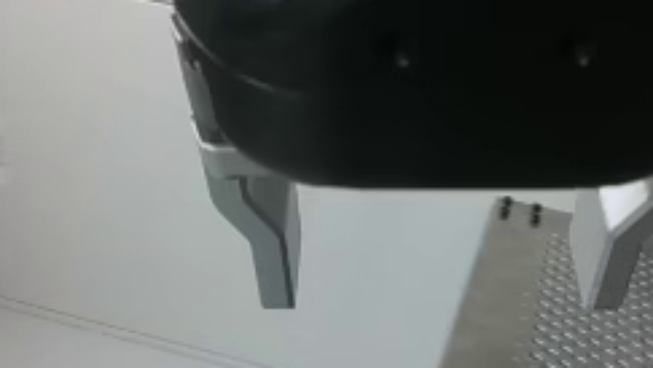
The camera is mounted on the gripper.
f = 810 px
The z-distance from the camera to the white wall near [135, 143] is 1.50 m.
The distance between the lens and the spot at pixel [442, 318] is 1.44 m.
Along the camera's viewing axis, the spot at pixel [25, 355] is 1.58 m out.
